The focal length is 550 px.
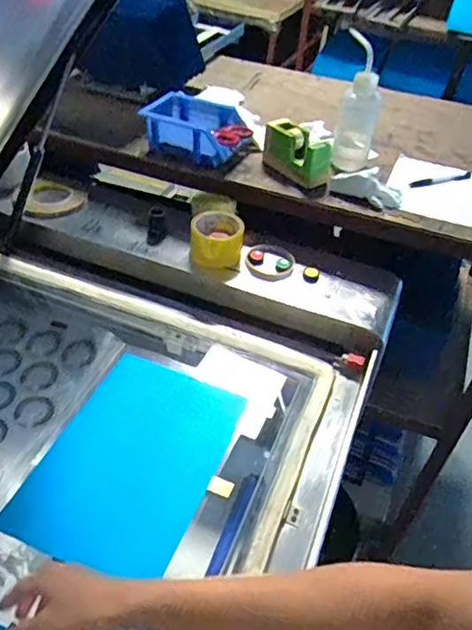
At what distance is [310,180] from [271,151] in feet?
0.325

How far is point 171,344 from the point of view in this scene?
35.08 inches

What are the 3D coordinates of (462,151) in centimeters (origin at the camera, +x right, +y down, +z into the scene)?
(48.9, -35.2, 118.2)

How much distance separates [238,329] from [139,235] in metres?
0.247

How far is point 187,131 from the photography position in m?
0.964

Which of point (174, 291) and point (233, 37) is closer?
point (174, 291)

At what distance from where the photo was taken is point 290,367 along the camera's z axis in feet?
2.764

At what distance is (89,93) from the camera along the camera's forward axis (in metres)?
1.200

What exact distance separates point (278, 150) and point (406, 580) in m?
0.759

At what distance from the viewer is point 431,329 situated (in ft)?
3.522

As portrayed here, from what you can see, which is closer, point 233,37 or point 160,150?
point 160,150

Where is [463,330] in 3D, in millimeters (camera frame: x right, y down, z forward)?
(435, 30, 1058)

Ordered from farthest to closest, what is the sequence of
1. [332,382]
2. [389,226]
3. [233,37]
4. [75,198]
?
[233,37]
[75,198]
[389,226]
[332,382]

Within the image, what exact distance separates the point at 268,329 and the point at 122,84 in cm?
63.8

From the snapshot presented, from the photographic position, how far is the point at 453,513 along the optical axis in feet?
6.300

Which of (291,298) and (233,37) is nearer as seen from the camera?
(291,298)

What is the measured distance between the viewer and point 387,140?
117.9 cm

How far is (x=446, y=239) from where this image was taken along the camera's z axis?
91.1cm

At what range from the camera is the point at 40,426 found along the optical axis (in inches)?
29.65

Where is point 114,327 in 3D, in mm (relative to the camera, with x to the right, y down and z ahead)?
(-199, 20, 904)

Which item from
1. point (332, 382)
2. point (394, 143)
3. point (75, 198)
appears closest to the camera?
point (332, 382)

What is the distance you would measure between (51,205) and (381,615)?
87.9 centimetres

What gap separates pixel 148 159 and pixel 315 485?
0.668m
